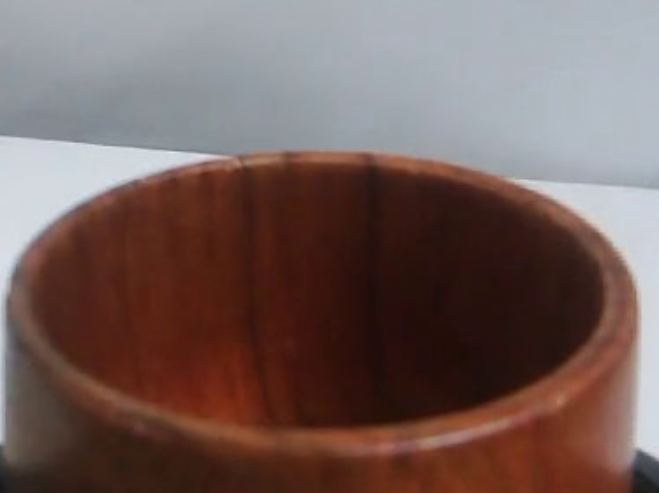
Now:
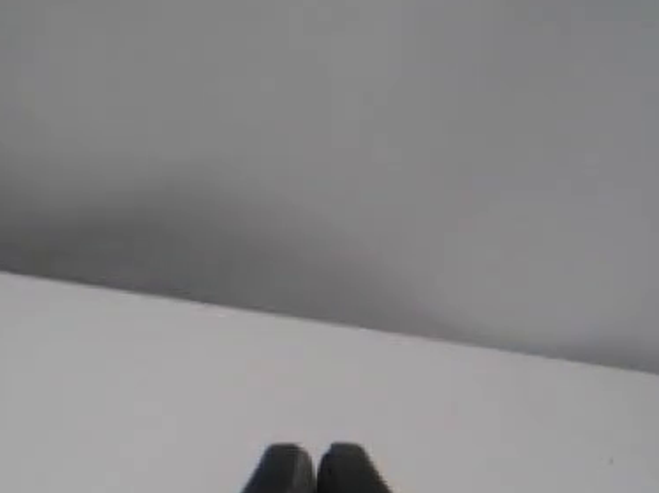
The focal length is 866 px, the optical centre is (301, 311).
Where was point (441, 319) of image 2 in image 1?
[514, 157]
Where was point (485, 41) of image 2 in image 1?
out of view
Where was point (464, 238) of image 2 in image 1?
[538, 58]
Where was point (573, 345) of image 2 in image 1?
out of view
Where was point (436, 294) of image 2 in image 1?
[508, 129]
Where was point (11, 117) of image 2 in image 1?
out of view
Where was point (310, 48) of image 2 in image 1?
out of view
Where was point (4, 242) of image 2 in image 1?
[37, 114]
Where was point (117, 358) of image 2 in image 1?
hidden
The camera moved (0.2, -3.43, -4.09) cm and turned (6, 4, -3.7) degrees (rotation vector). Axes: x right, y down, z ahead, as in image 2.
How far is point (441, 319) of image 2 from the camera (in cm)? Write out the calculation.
In image 1: (514, 157)
Lens distortion: small
With the camera's turn undone = (514, 157) rotated by (-6, -4, 3.7) degrees = (455, 262)
Shift in y = 262 - 319 = -57 px
Pixels from centre = 262 - 311 = -49 px
Depth = (focal length × move down - pixels from centre × move ahead) / shift = (866 × (-3.43) - (-49) × (-4.09)) / (-57) = (-2970.38 - 200.41) / (-57) = -3170.79 / (-57) = 55.6 cm
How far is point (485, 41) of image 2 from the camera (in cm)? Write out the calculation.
In image 1: out of view, so can't triangulate
Estimated depth ≈ 47.0 cm
